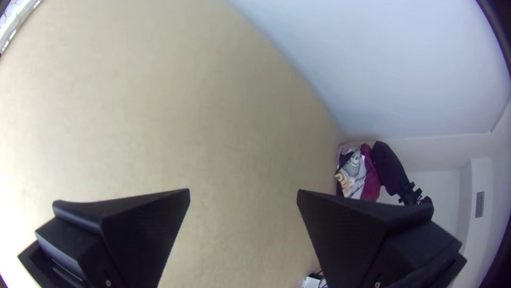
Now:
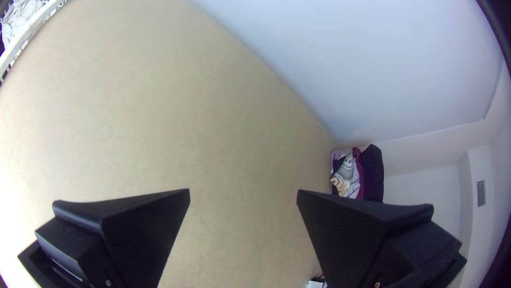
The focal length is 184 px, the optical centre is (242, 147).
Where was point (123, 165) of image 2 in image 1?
[119, 168]
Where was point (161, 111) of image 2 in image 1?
[162, 104]
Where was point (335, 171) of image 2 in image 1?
[340, 167]
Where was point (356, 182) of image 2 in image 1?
[361, 179]
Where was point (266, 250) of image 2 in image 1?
[269, 249]
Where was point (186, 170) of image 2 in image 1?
[189, 171]
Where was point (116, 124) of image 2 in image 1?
[111, 120]
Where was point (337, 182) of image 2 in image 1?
[341, 178]
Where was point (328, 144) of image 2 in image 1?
[336, 138]
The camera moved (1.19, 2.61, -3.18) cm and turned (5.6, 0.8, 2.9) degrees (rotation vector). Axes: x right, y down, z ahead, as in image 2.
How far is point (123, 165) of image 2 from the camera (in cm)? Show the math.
In image 1: (119, 168)
Lens distortion: too large to triangulate
Depth: about 21.5 cm
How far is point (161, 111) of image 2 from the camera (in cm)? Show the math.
In image 1: (162, 104)
Lens distortion: too large to triangulate
Depth: about 27.0 cm
